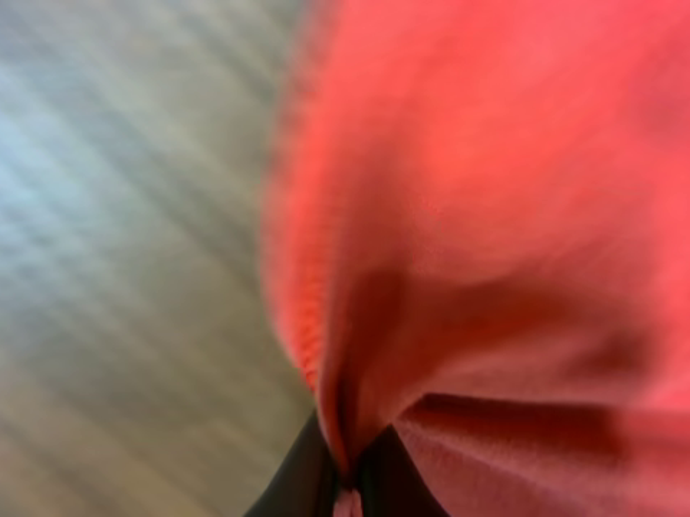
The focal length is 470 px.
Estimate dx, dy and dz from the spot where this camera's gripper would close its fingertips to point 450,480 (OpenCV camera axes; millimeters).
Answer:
(22, 13, 3)

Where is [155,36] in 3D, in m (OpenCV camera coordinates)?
(-0.030, -0.035, 0.073)

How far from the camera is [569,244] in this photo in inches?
3.26

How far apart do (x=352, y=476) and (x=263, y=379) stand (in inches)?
1.16

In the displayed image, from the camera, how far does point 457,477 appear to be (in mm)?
98

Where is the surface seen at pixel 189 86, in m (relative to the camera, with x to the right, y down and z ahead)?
(-0.025, -0.028, 0.076)

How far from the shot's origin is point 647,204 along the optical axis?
0.081m

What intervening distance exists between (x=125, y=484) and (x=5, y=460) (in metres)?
0.026

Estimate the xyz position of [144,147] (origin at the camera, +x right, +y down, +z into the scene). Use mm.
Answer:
(-34, -19, 79)

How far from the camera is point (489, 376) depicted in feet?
0.294

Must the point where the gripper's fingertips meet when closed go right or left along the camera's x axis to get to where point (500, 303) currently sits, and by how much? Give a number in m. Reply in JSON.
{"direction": "right", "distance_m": 0.028}

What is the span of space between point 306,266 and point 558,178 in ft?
0.152

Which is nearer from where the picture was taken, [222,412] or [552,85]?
[552,85]

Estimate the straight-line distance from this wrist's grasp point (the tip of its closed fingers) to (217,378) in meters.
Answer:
0.028

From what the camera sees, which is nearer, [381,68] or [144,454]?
[381,68]

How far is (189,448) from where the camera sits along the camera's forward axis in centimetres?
10.2

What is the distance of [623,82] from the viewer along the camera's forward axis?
2.93 inches

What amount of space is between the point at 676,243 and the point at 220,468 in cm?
10.3

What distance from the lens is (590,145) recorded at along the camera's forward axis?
0.078m

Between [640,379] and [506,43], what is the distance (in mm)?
70

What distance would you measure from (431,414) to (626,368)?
39 millimetres

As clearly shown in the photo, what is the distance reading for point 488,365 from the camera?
0.089 meters

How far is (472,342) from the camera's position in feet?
0.287
